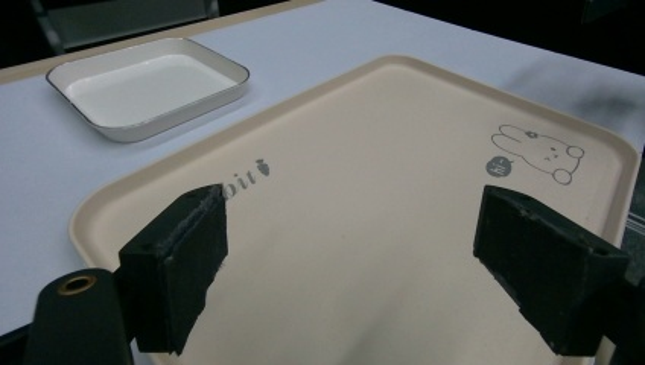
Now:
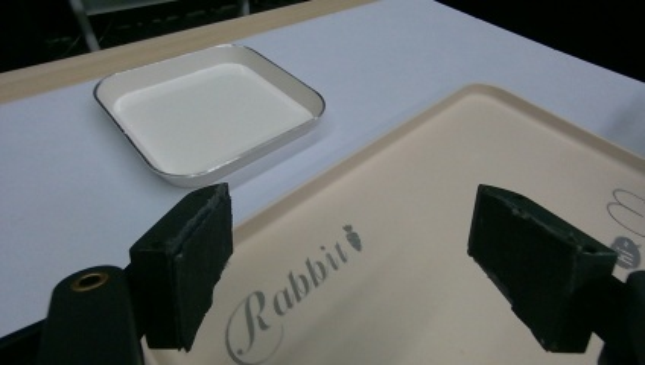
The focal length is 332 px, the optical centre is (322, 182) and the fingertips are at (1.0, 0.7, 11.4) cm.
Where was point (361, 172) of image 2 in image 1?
[276, 122]
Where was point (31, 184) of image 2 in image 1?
out of view
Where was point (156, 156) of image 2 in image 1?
[96, 116]
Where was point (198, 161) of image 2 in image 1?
[136, 122]
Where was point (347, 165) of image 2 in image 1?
[263, 116]
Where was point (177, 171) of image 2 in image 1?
[113, 125]
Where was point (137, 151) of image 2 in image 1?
[79, 112]
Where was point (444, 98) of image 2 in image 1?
[359, 65]
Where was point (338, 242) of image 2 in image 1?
[249, 170]
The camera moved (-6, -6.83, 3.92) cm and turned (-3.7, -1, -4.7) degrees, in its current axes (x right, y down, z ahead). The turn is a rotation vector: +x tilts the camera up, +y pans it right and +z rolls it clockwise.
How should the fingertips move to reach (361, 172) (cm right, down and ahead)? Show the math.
Match in image 1: (276, 122)
Lens distortion: small
Without the rotation = (276, 122) rotated by (3.7, 1, 4.7) degrees = (287, 96)
Disparity in y = 96 − 172 = -76 px
Pixels from centre = 96 − 182 = -86 px
Depth = (focal length × move down − pixels from centre × move ahead) ÷ disparity = (332 × (-6.83) − (-86) × 3.92) ÷ (-76) = (-2267.56 − (-337.12)) ÷ (-76) = -1930.44 ÷ (-76) = 25.4 cm
Right of the camera = (x − centre x) × depth ÷ focal length = (361 − 322) × 25.4 ÷ 332 = 3.0 cm
Down from the camera = (y − centre y) × depth ÷ focal length = (172 − 182) × 25.4 ÷ 332 = -0.8 cm
From the fingertips = (right, down, depth) − fingertips = (3.0, -0.8, 25.4) − (1.0, 0.7, 11.4) = (2.0, -1.5, 14.0) cm
Between the fingers? no
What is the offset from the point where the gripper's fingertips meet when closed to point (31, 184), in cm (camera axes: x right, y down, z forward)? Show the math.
Match in image 1: out of view, so can't triangulate
Estimated depth ≈ 22.5 cm
Right of the camera ≈ -20.0 cm
Down from the camera ≈ 0.1 cm
From the fingertips = (right, down, depth) − fingertips = (-20.0, 0.1, 22.5) − (1.0, 0.7, 11.4) = (-21.0, -0.6, 11.1) cm
Between the fingers? no
